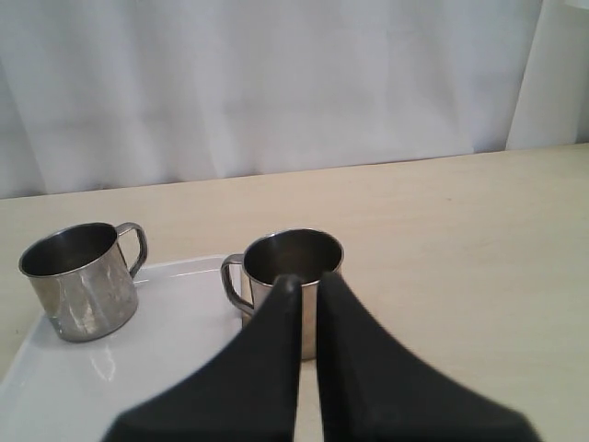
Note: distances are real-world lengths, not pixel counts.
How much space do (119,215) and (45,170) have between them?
0.539ft

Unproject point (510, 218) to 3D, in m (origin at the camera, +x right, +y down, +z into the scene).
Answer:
(0.257, 0.019, 0.541)

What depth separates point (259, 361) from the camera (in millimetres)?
73

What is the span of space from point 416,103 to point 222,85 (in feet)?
0.932

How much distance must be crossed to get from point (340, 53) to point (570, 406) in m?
0.483

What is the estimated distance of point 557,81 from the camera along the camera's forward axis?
26.10 inches

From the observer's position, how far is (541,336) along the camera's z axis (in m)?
0.378

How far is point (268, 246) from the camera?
39.7cm

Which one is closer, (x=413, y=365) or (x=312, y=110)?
(x=413, y=365)

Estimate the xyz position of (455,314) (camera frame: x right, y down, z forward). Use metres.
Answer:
(0.144, 0.100, 0.408)

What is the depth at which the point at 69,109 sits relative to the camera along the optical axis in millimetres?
654

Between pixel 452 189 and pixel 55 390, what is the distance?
50.8 cm

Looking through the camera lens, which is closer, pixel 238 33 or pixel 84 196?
pixel 238 33

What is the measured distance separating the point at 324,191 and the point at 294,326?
0.563m

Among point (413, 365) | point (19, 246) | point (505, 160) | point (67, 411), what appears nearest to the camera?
point (413, 365)

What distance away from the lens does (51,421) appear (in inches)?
13.66

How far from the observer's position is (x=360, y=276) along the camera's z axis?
46.8cm

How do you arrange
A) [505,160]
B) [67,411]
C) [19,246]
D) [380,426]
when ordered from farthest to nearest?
[505,160] → [19,246] → [67,411] → [380,426]

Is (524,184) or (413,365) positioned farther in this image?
(524,184)

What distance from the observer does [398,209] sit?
584 mm

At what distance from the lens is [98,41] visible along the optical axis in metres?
0.607

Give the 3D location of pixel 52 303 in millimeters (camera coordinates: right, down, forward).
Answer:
(-214, 89, 407)

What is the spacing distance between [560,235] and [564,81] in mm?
282
